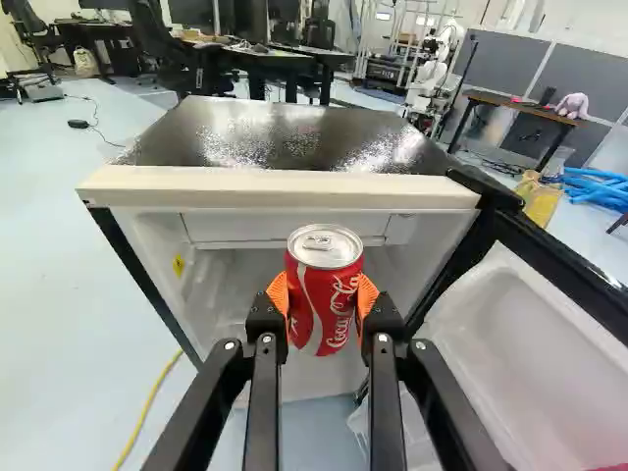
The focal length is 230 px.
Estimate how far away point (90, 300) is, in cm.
94.6
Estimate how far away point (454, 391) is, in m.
0.100
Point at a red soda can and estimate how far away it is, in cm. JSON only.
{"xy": [324, 254], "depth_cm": 17.1}
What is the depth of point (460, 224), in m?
0.318
